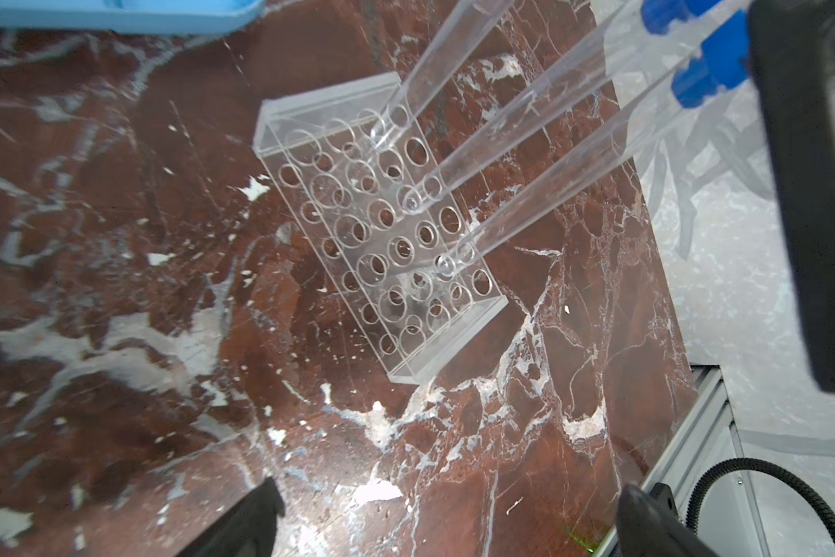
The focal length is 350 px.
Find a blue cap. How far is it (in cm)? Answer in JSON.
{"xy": [716, 69], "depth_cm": 9.6}
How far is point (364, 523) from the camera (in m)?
0.181
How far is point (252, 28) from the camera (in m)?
0.177
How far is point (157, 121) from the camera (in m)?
0.150
